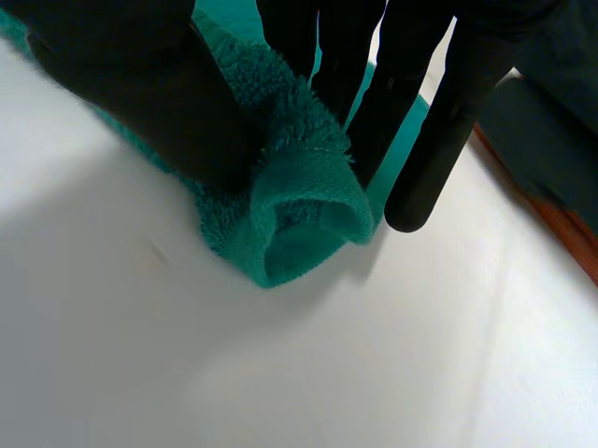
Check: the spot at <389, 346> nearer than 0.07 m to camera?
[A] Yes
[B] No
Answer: B
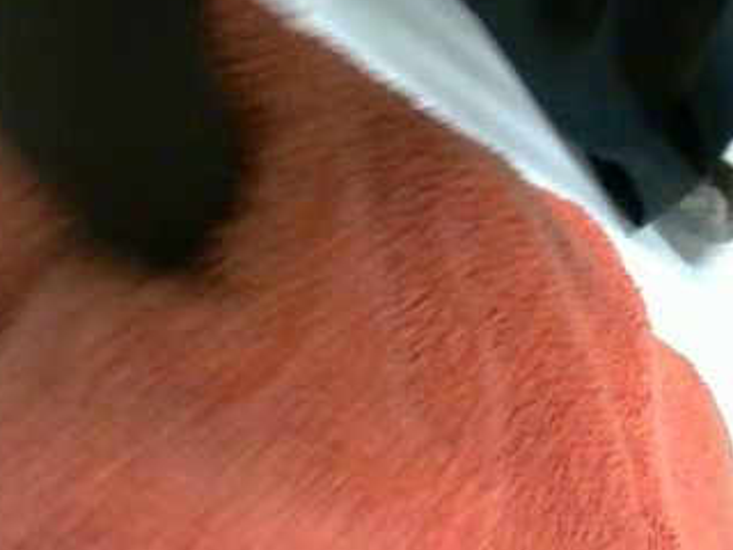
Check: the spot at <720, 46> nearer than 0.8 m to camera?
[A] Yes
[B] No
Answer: A
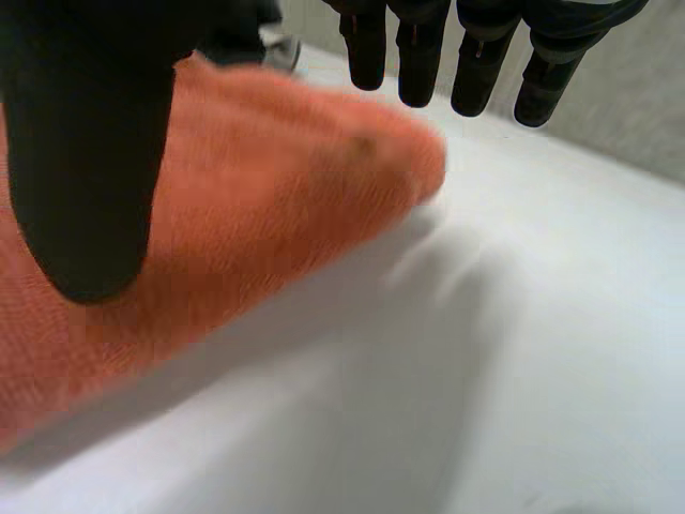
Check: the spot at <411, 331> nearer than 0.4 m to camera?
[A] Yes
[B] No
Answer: A
